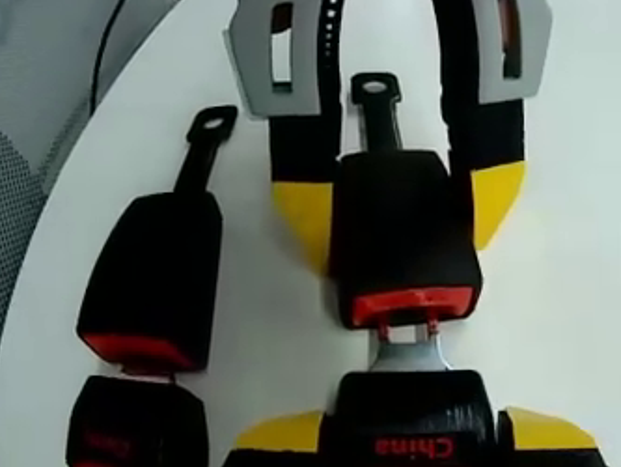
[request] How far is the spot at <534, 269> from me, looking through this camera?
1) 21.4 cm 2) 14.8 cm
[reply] 2) 14.8 cm
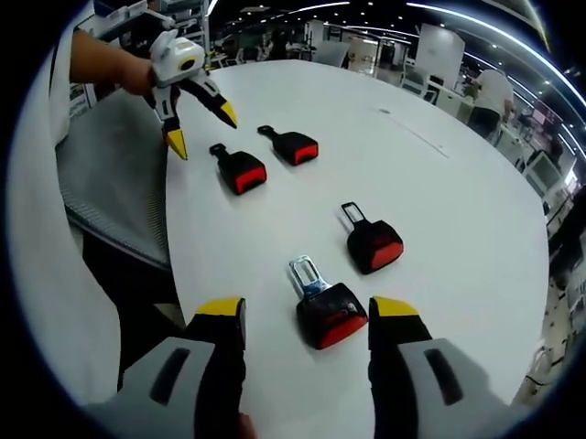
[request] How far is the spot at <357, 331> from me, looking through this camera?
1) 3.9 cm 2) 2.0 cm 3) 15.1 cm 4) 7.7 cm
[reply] 3) 15.1 cm
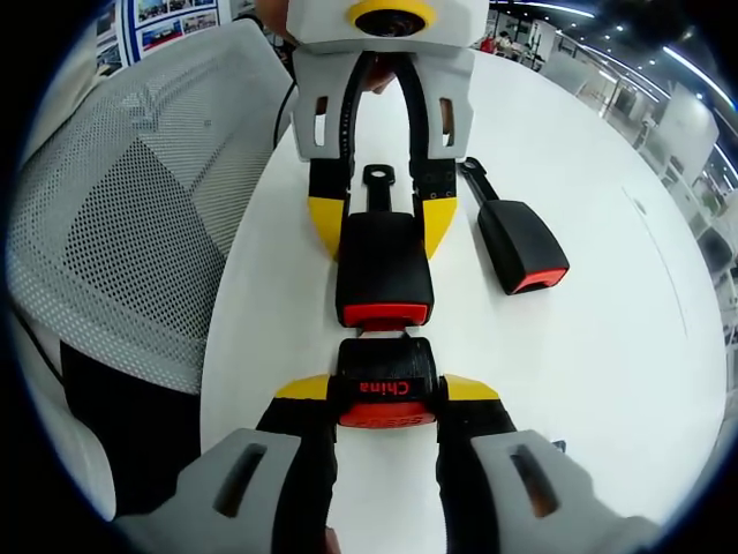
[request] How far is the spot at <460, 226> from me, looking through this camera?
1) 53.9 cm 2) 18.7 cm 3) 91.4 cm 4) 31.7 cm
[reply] 2) 18.7 cm
